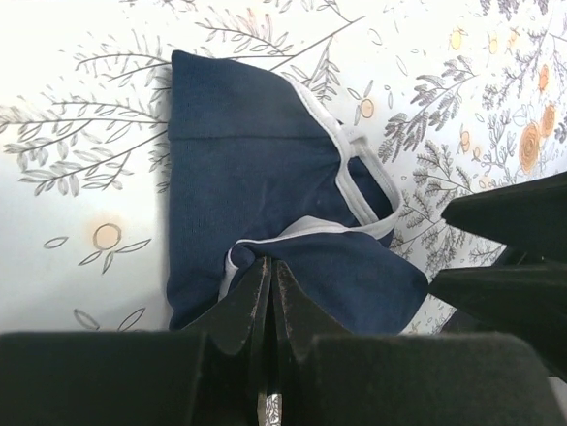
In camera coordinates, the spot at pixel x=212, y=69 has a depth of 0.13 m.
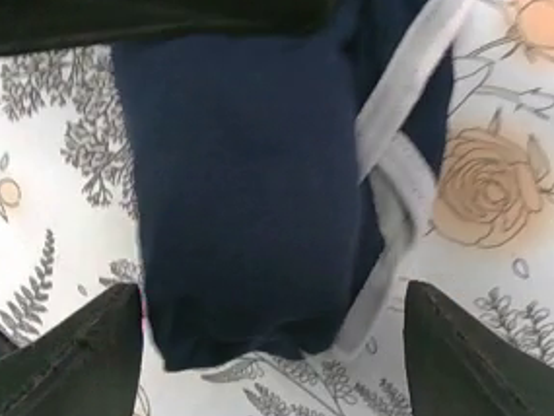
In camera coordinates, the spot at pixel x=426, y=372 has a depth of 0.13 m.
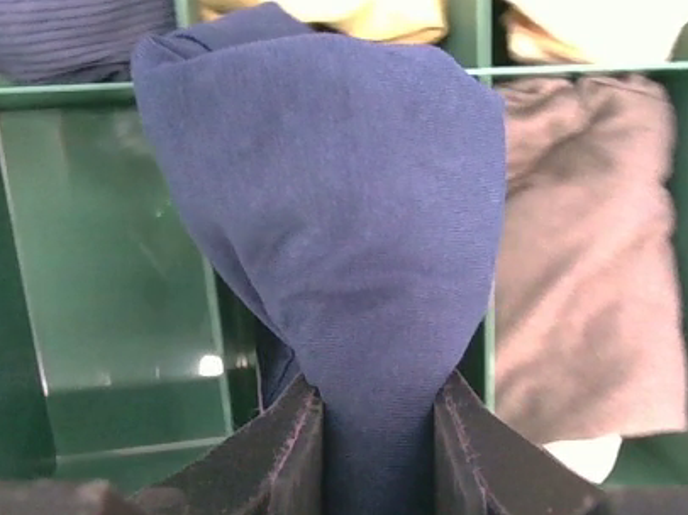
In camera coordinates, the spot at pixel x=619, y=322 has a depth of 0.16 m.
